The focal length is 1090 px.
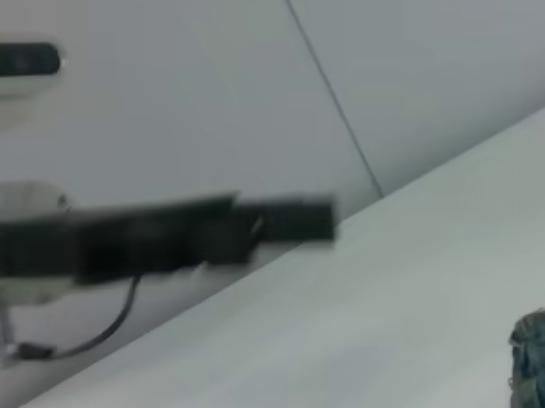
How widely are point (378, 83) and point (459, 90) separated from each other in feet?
0.246

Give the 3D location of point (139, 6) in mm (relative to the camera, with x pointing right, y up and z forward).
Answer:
(-101, 151, 832)

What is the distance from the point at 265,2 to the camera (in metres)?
0.858

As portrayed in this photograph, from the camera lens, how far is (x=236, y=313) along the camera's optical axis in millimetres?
833

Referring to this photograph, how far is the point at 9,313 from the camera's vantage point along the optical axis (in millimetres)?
864

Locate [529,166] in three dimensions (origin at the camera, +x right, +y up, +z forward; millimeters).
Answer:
(196, 29, 825)

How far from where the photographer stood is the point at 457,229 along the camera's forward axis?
78.1cm

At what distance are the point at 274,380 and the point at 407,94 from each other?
1.039 feet

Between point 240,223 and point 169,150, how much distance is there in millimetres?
425

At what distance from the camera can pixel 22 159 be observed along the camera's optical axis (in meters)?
0.838

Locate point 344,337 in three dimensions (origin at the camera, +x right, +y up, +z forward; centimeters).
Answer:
(4.7, -8.7, 71.0)

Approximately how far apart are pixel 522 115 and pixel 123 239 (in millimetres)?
578

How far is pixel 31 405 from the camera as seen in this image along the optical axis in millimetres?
861

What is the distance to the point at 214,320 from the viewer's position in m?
0.842

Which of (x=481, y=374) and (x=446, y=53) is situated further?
(x=446, y=53)

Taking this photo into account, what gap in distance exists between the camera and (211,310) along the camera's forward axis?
2.846 ft

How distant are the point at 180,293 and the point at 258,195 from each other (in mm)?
104

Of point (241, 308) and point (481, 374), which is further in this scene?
point (241, 308)

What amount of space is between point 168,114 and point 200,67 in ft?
0.147

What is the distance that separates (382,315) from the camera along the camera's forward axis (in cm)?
71.1

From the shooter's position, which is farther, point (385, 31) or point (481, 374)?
point (385, 31)
